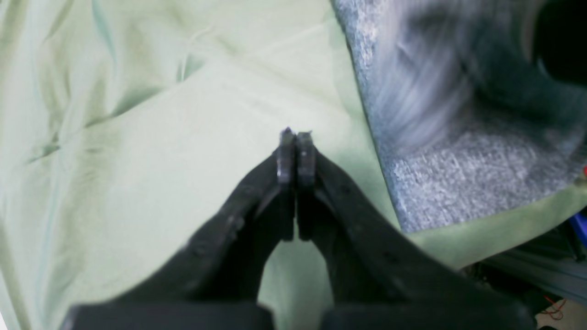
> Compute the depth of the surface at (145, 203) in camera coordinates. Report lengths in cm.
20.7 cm.
> Please tell me the depth of the surface at (293, 59) as seen from the camera. Report lengths in cm.
20.0 cm.
> distance from camera to the surface at (17, 192)? Report lengths in cm.
23.2 cm.
> Between the surface at (295, 80) and the surface at (31, 26), what's closest to the camera?
The surface at (295, 80).
> I need to know if the surface at (149, 15) is closer than 10 cm to the camera.
No.
> How far back from the lens is the surface at (93, 222)? Report lengths in cm.
21.3 cm.
> How far is the surface at (295, 80) from the surface at (293, 59)? Report lengths in cm.
1.8 cm.
